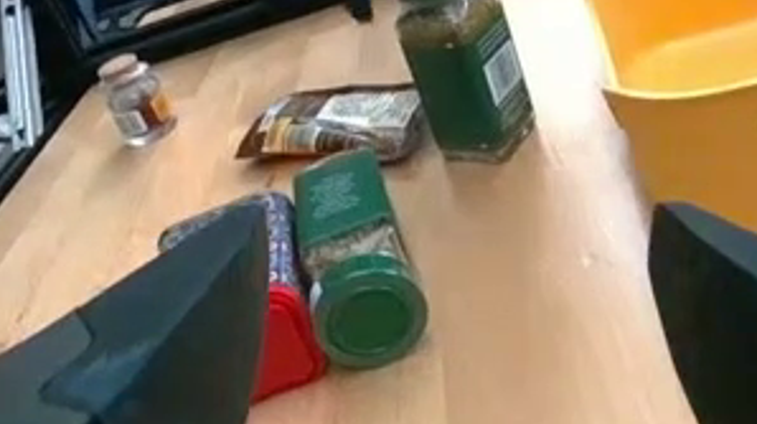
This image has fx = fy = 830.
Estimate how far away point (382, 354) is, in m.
0.326
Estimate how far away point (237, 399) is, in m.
0.087
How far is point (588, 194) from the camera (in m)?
0.385
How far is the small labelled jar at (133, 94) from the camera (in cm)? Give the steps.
Physical span ≈ 6.9 cm
Endpoints: (117, 56), (153, 140)
Apparent span = √((153 − 117)² + (140 − 56)²) = 91 px
Depth = focal length × physical span ÷ apparent span = 830 × 6.9 ÷ 91 = 62.9 cm
